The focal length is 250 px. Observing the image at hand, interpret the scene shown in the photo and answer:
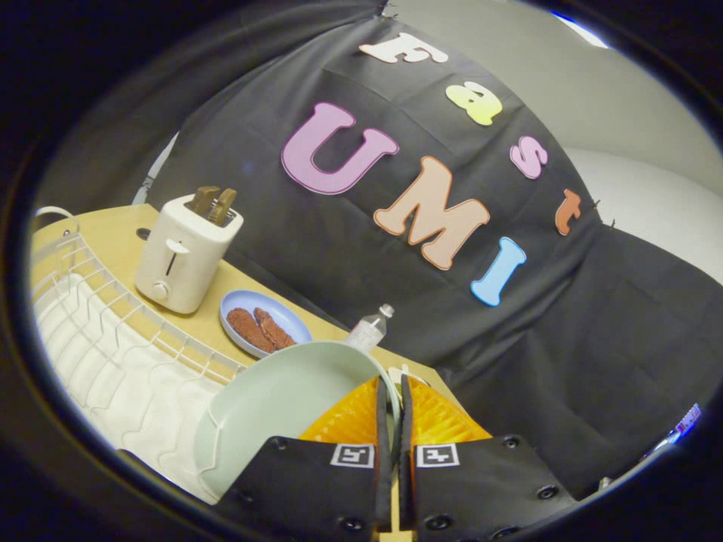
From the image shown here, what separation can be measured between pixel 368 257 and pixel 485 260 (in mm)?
457

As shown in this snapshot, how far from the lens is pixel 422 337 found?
0.873 metres

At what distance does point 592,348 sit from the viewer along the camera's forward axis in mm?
675

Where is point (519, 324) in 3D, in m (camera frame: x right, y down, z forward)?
(0.709, 0.280, 0.930)

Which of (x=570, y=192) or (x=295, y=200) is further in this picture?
(x=570, y=192)

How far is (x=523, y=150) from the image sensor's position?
0.794 m

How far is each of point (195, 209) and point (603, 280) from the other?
1.581 meters

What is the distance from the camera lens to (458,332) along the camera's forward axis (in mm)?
883

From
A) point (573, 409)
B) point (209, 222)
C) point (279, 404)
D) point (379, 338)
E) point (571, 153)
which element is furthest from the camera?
point (571, 153)

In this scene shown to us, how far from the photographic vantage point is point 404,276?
82.1 cm

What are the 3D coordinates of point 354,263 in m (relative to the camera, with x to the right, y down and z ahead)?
(-0.023, -0.026, 0.784)

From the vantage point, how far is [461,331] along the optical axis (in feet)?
2.899

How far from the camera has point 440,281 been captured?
2.775 feet

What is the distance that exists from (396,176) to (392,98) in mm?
362

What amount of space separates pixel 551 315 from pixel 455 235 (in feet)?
2.370

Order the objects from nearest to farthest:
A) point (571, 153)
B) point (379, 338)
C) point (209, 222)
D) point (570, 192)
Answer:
point (209, 222), point (379, 338), point (570, 192), point (571, 153)

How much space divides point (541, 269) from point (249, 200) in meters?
1.230

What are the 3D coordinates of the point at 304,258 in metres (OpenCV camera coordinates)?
(-0.178, -0.045, 0.756)

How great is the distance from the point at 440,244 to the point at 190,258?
0.740 m

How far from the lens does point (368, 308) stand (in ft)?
2.711

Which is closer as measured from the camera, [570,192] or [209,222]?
[209,222]

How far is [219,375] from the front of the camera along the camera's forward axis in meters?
0.276

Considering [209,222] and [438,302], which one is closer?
[209,222]
